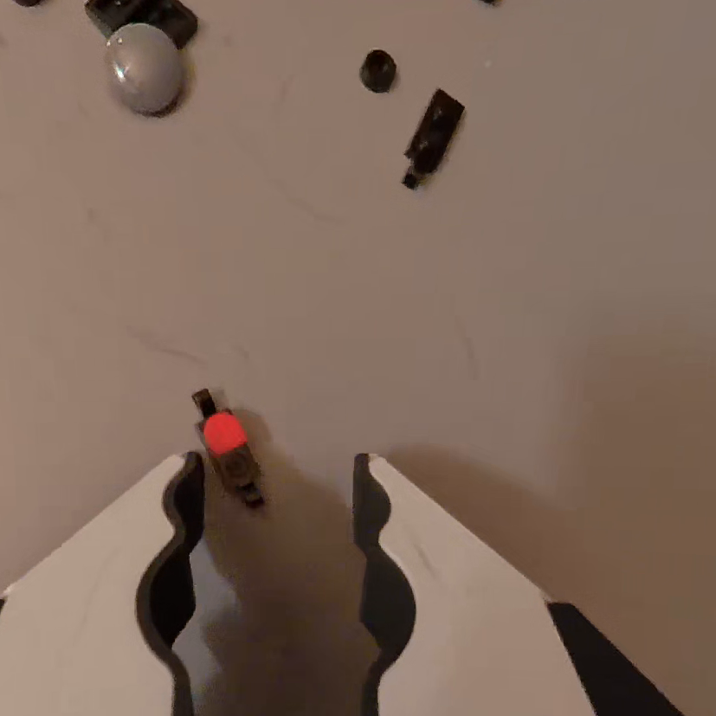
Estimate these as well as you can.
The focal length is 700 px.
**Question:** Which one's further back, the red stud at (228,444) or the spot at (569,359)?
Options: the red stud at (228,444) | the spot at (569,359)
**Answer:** the spot at (569,359)

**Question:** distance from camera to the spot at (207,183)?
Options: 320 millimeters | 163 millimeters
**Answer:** 163 millimeters

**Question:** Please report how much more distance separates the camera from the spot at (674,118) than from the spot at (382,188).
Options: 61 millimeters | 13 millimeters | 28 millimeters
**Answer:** 28 millimeters

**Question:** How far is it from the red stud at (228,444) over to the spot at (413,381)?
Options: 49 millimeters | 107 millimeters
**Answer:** 49 millimeters

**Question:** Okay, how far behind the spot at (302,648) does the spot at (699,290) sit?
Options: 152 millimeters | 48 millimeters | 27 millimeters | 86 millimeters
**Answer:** 48 millimeters

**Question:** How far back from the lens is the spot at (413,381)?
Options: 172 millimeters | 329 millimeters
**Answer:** 172 millimeters

